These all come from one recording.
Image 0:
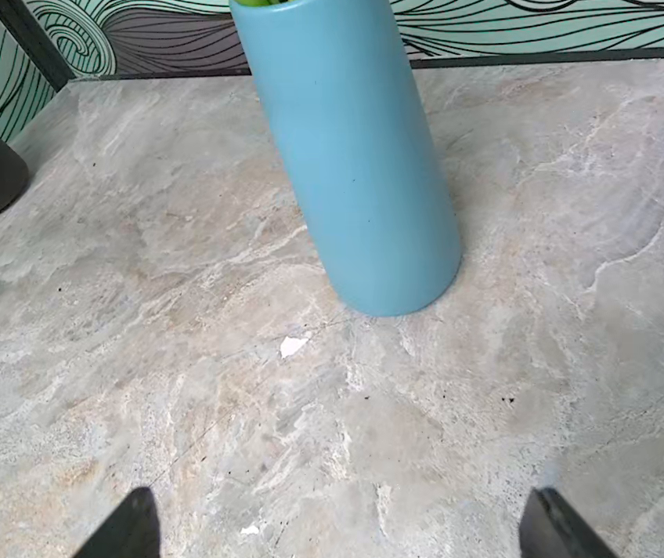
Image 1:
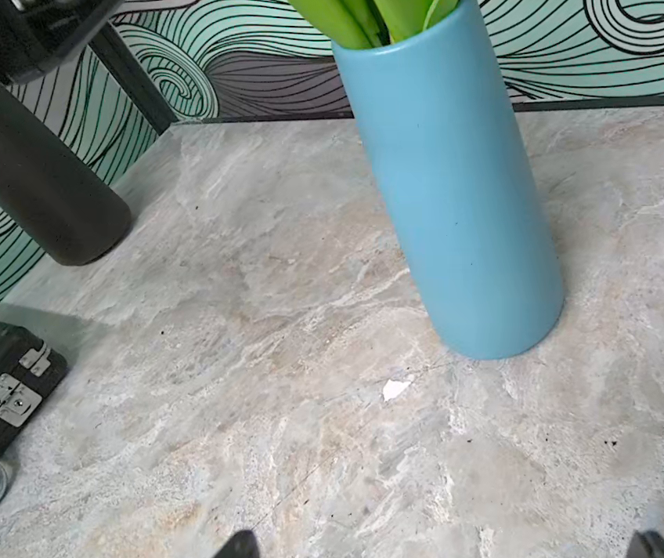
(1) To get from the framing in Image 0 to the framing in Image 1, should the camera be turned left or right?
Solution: left
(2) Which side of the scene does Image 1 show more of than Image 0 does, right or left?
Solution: left
